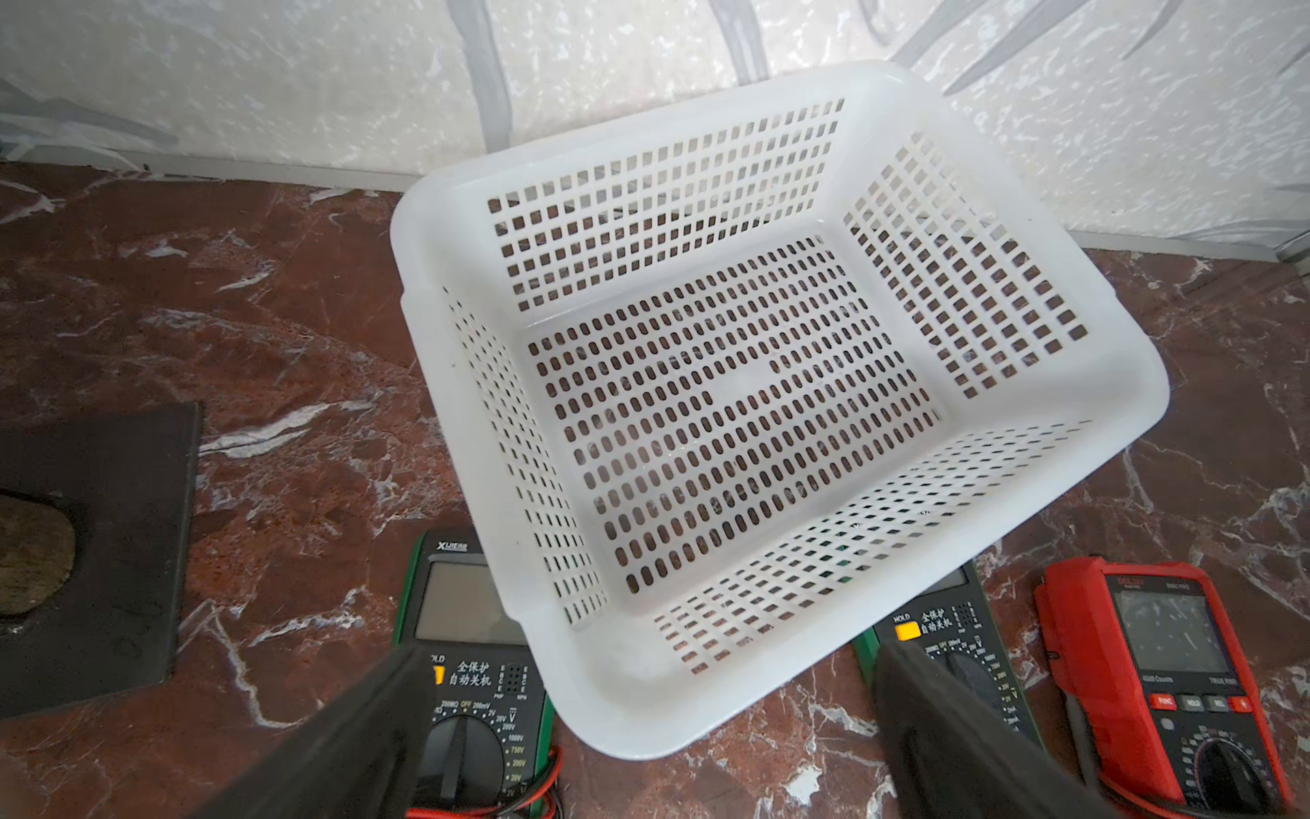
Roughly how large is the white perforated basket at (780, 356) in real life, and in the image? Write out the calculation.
True size ≈ 26.9 cm
Edges: (594, 127), (903, 601)
Size in pixels = √((903 − 594)² + (601 − 127)²) = 566 px
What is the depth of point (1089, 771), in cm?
26.2
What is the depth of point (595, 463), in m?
0.293
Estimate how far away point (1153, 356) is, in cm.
24.7
